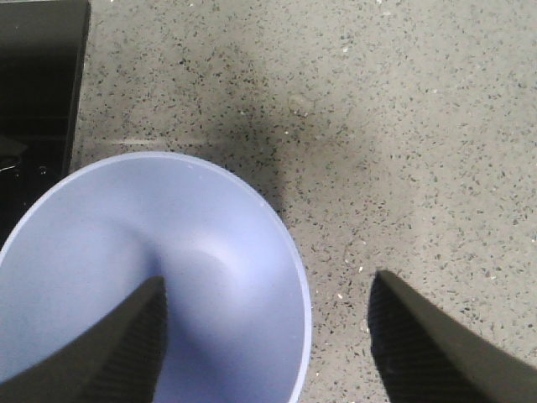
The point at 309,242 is 0.0 centimeters above the counter.
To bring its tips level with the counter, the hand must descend 12.9 centimeters.
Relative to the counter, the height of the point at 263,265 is 2.4 centimeters.
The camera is 25.0 centimeters above the counter.
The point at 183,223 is 3.0 centimeters above the counter.
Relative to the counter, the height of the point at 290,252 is 6.8 centimeters.
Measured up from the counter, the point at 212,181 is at 6.7 centimeters.
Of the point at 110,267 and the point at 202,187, the point at 202,187 is higher.
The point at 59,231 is 6.2 centimeters above the counter.
